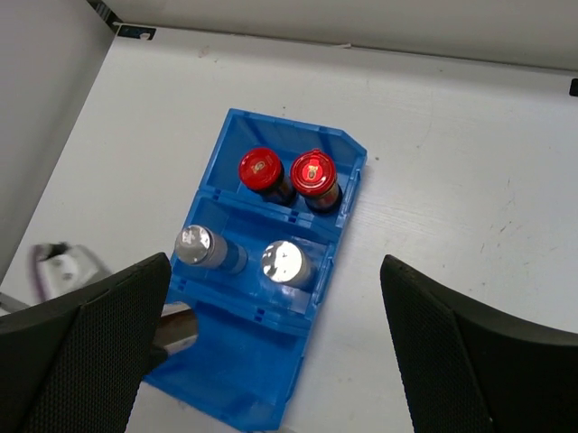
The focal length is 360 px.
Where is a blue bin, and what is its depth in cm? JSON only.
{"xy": [237, 374], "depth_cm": 60.0}
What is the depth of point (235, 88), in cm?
75.2
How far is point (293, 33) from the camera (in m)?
0.74
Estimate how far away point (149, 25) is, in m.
0.87
